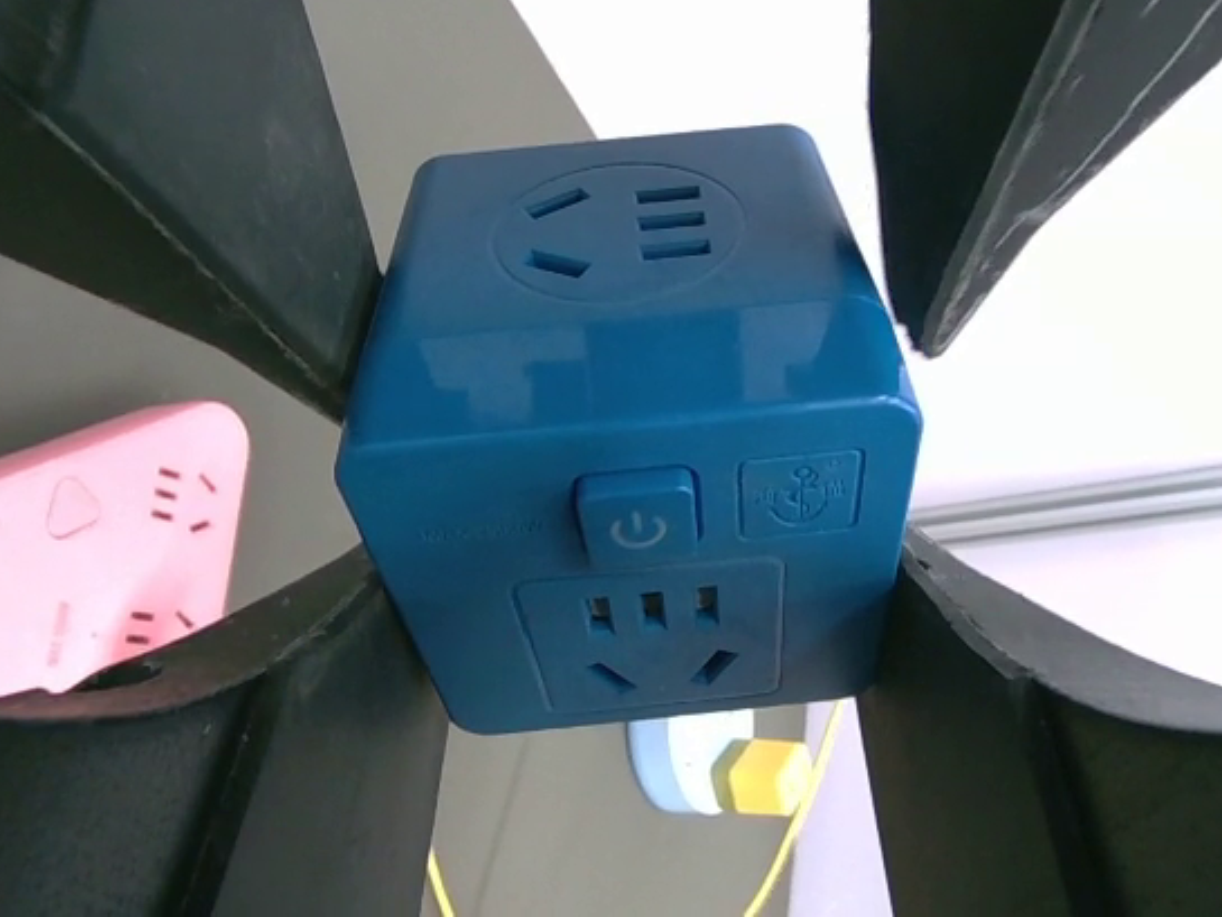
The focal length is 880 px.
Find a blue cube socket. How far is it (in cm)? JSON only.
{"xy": [633, 429], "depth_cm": 8.4}
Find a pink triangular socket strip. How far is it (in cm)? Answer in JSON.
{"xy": [102, 530], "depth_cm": 23.8}
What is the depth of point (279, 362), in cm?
9.0
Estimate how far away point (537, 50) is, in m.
0.558
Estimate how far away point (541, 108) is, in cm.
54.7
